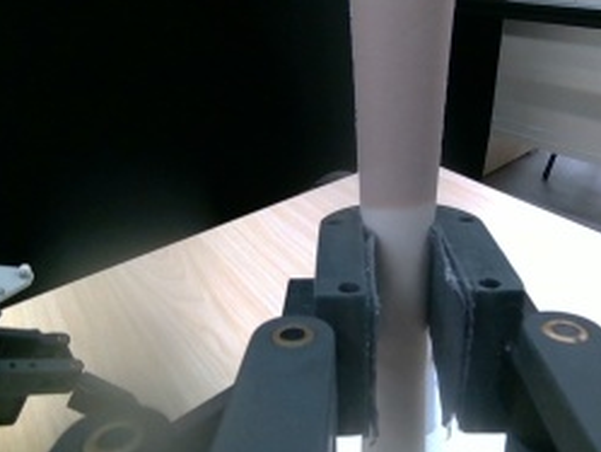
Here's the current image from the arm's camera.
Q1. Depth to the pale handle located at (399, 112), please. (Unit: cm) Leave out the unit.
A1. 8.3

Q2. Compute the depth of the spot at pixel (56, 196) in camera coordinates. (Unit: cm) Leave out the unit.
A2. 111.5

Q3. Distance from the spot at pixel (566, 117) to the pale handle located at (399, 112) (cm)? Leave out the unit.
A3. 178.0

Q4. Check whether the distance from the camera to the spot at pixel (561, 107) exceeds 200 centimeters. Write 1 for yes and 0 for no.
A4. 0

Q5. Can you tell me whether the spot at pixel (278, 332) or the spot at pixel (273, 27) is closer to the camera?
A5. spot at pixel (278, 332)

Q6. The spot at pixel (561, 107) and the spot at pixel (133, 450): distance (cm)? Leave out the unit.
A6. 183.0

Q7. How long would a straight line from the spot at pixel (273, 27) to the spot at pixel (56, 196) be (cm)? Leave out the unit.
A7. 61.9

